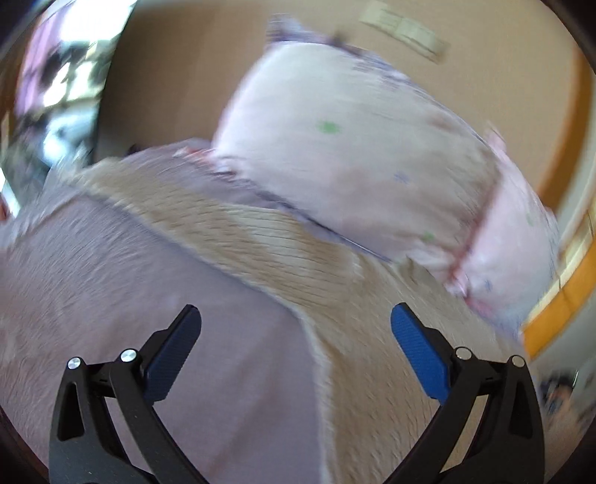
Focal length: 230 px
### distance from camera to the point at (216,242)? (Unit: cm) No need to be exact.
23 cm.

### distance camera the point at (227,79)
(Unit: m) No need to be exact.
0.42 m.

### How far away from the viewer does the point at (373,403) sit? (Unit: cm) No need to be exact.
15 cm.

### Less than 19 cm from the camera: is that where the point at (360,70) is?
No.

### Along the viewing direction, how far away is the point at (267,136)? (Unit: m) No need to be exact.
0.30 m.

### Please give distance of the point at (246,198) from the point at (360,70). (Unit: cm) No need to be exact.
29 cm.

